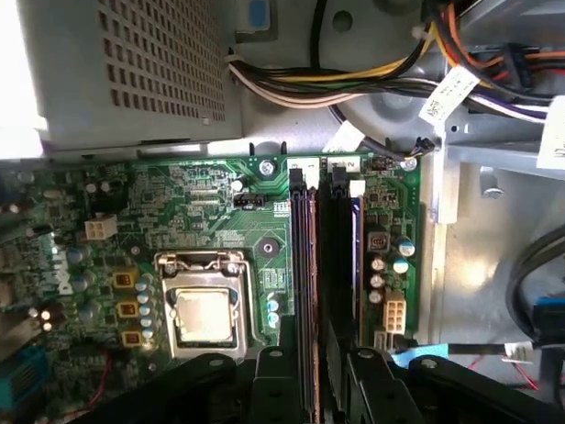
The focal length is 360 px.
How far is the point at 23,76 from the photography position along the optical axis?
0.149 feet

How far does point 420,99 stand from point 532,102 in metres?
0.049

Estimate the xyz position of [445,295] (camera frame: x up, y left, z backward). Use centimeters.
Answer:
(-5.1, -9.8, -21.6)

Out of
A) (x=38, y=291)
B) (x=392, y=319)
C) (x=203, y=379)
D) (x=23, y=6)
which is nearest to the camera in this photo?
(x=23, y=6)

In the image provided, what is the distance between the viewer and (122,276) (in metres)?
0.202

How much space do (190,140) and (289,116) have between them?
0.094 meters

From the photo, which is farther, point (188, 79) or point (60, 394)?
point (60, 394)

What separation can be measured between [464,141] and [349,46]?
0.248 feet

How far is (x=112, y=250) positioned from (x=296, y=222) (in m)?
0.108

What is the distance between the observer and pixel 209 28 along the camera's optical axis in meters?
0.138

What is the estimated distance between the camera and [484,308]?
0.217m

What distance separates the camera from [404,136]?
19.2 centimetres

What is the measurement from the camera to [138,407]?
0.262ft

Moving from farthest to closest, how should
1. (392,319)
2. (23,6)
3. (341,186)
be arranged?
(392,319)
(341,186)
(23,6)

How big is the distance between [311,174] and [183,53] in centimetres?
8.7

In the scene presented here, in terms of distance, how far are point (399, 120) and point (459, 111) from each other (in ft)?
0.095

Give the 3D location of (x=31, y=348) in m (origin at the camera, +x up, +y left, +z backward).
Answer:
(-0.083, 0.152, -0.217)

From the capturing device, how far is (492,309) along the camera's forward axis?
21.7 cm

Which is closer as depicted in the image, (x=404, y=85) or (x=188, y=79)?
(x=188, y=79)

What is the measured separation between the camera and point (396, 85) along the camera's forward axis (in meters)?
0.174

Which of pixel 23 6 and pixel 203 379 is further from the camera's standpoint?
pixel 203 379

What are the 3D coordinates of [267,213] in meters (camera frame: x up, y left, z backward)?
(-0.001, 0.008, -0.195)

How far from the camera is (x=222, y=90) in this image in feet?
0.499
